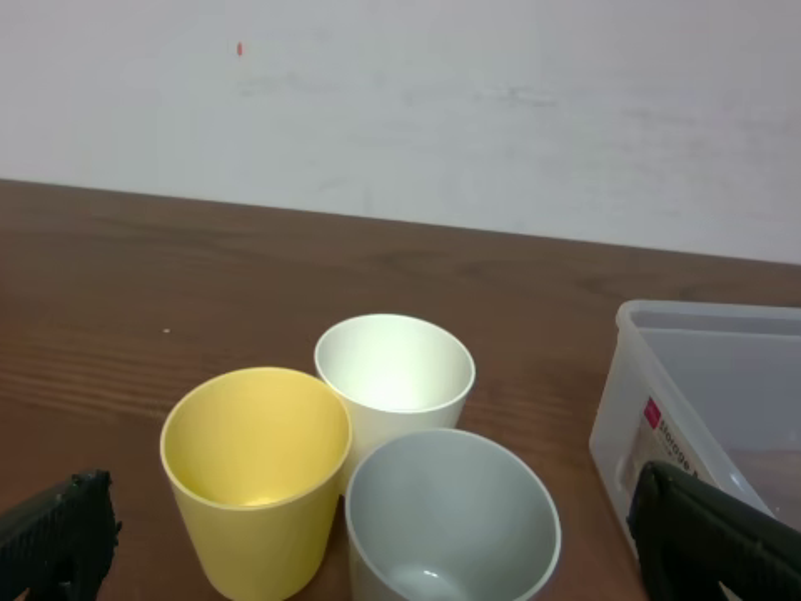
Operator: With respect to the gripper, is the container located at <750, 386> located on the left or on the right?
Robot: Right
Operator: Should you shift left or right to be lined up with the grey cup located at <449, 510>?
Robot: Right
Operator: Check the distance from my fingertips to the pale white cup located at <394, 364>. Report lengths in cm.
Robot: Around 20.8 centimetres
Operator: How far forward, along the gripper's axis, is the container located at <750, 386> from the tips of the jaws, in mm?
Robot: Around 182 millimetres
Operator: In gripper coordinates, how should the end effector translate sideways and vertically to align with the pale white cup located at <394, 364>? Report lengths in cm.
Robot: Right: 1.8 centimetres and down: 9.3 centimetres
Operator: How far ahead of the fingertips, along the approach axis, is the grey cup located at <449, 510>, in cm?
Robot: Around 10.3 centimetres
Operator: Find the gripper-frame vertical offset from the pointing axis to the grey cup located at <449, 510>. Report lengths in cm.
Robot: Down: 11.5 centimetres
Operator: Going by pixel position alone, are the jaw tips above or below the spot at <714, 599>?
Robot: Above
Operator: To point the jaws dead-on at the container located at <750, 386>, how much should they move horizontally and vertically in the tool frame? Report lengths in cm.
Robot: Right: 22.0 centimetres and down: 10.5 centimetres
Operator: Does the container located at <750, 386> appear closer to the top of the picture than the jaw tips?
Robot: Yes
